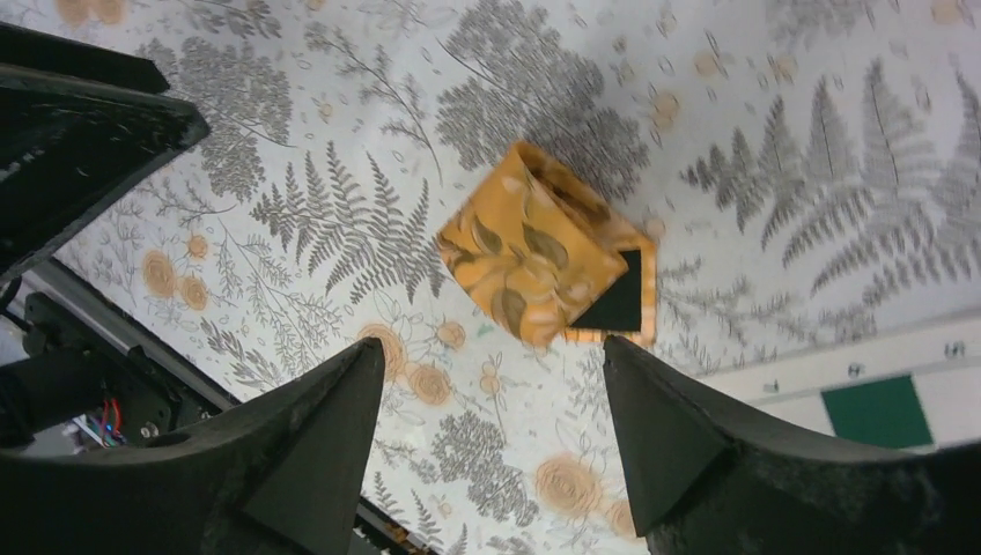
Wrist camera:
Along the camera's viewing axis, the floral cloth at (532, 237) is 21.9cm out.
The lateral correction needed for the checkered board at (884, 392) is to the right.
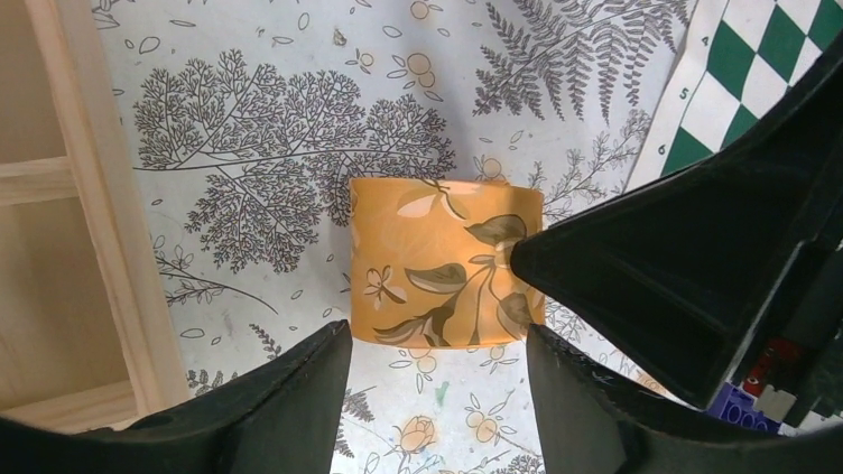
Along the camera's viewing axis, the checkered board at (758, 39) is 30.6cm out.
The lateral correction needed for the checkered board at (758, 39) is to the right.
